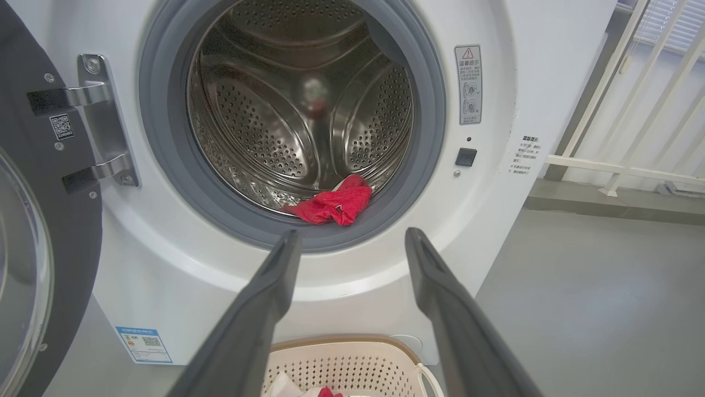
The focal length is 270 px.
Of the surface at (195, 212) and the surface at (424, 327), is the latter farther from the camera? Answer yes or no.
=> Yes
What is the direct line distance between the surface at (177, 242) and the surface at (424, 327)?
=> That's roughly 403 mm.
the surface at (552, 278) or the surface at (322, 353) nearer to camera
=> The closer one is the surface at (322, 353).
What's the depth of the surface at (446, 82) in this frame?
=> I'd say 278 mm.
Calculate the distance from the surface at (173, 299) to the surface at (322, 353).
=> About 241 mm apart.
